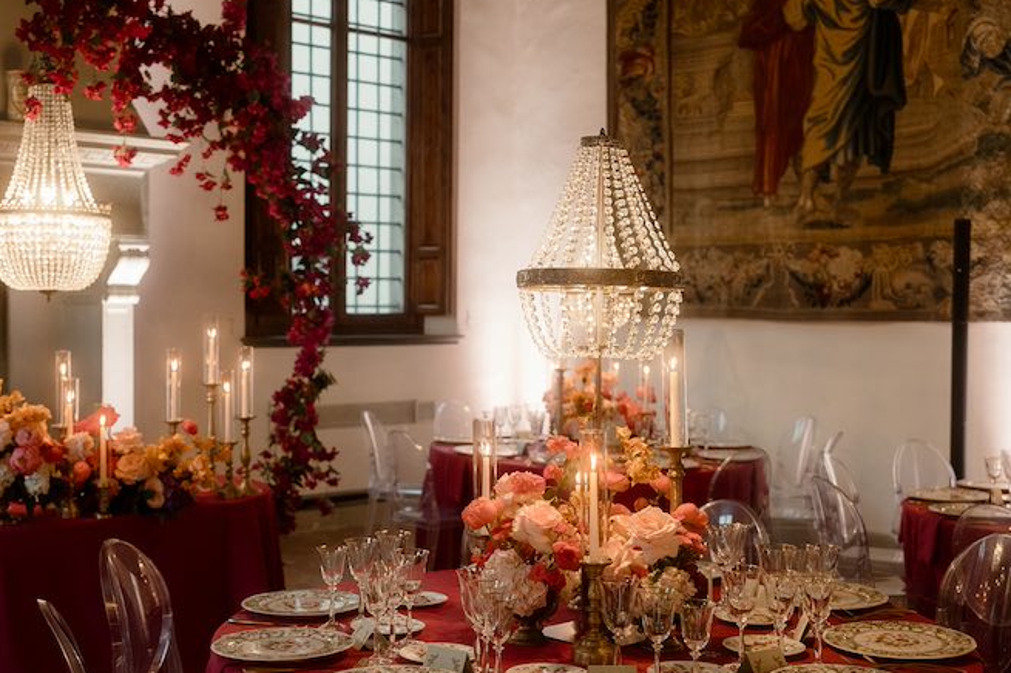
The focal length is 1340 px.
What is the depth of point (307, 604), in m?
3.613
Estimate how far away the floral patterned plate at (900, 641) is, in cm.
321.9
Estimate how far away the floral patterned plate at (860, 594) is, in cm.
363.7
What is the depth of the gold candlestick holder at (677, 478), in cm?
330.5
